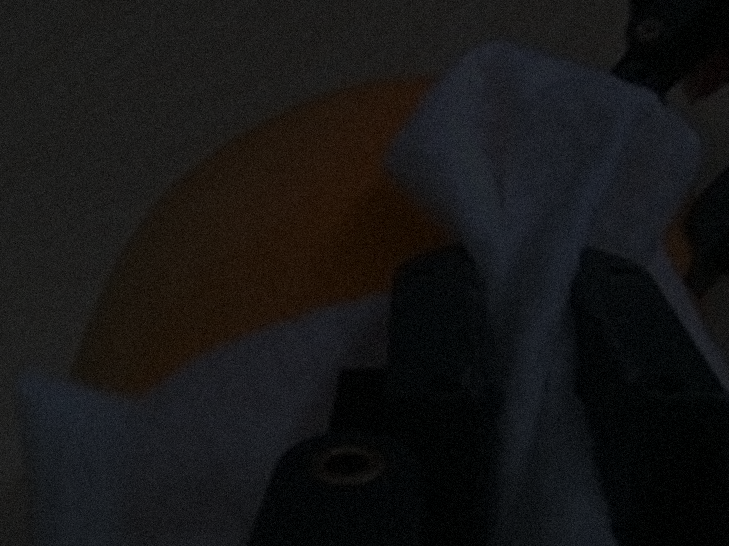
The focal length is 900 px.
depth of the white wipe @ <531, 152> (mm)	114
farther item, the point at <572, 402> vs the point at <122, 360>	point at <122, 360>
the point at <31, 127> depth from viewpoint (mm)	286
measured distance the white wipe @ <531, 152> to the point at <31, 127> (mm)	215
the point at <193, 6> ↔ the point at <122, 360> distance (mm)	263
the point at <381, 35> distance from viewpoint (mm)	366
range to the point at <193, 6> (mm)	358
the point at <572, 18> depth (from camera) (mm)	406
